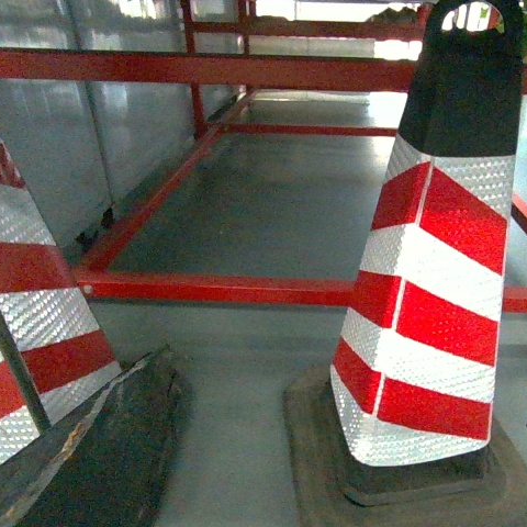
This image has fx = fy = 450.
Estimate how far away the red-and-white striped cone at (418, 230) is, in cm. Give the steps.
True size ≈ 15.5 cm
Opposite edges: (372, 226), (505, 238)
Size in pixels = √((505 - 372)² + (238 - 226)²) = 134 px
Depth = focal length · true size / size in pixels = 450 · 15.5 / 134 = 52.1 cm
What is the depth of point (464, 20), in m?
0.40
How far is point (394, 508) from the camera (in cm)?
62.8
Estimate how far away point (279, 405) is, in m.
0.81
